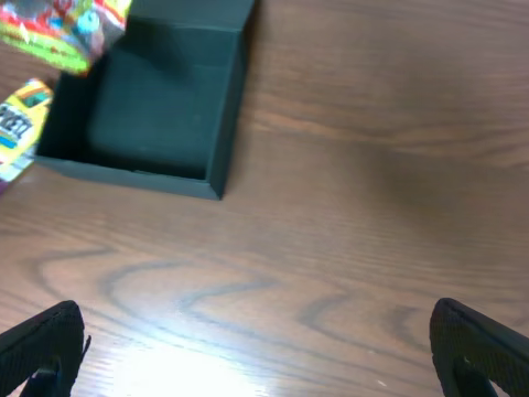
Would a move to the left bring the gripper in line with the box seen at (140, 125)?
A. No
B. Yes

B. Yes

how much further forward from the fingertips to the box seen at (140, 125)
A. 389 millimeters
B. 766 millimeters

A. 389 millimeters

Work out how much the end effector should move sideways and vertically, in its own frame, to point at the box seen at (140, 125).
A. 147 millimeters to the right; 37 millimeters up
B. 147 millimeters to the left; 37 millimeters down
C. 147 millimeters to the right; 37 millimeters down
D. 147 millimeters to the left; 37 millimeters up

B. 147 millimeters to the left; 37 millimeters down

